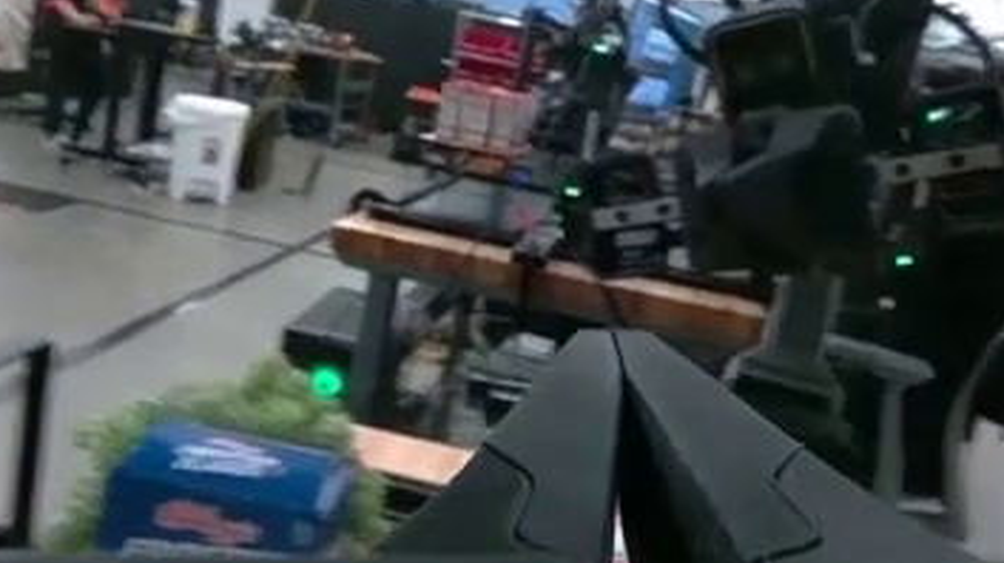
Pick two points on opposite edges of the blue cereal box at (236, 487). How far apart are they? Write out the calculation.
Real size ≈ 7.7 cm
Endpoints: (109, 487), (351, 487)
Size in pixels = 351 - 109 = 242 px
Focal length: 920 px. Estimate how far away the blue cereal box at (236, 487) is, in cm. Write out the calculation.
Distance = focal length * real size / size in pixels = 920 * 7.7 / 242 = 29.3 cm
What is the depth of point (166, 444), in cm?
30.5
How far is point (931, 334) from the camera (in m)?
1.767
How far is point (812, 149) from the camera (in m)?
0.355
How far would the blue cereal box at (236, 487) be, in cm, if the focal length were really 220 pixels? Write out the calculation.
Distance = focal length * real size / size in pixels = 220 * 7.7 / 242 = 7.0 cm
